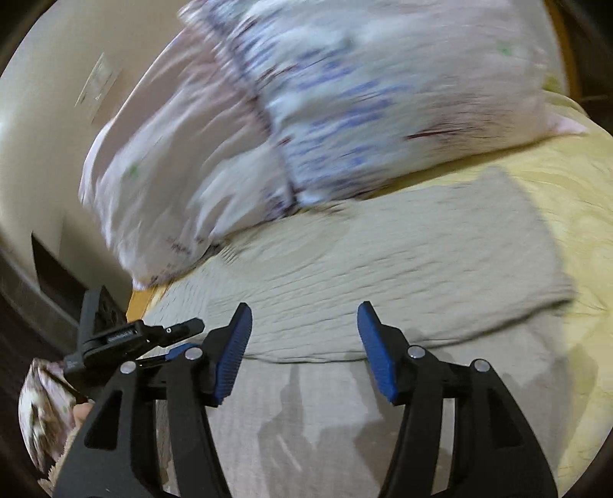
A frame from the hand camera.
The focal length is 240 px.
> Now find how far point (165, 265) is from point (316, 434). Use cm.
42.7
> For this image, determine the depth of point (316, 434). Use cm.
13.5
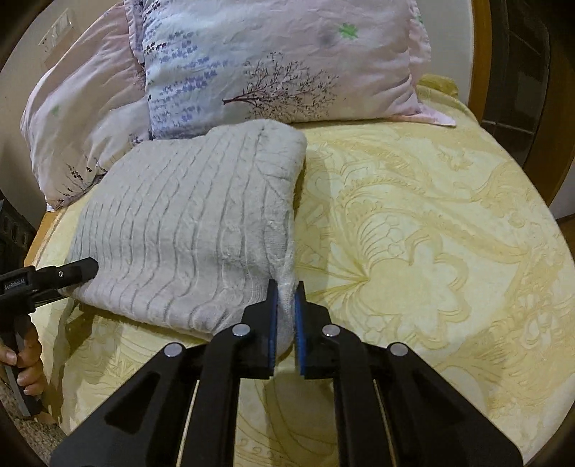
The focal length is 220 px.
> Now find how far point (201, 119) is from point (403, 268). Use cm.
28.9
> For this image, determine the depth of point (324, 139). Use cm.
24.2
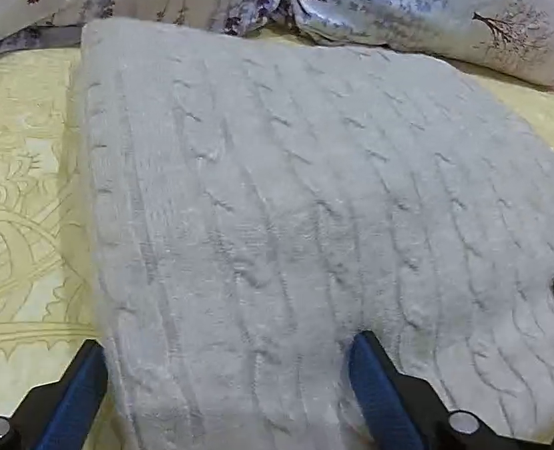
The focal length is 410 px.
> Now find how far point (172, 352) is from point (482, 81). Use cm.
38.6
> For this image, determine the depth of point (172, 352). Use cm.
8.9
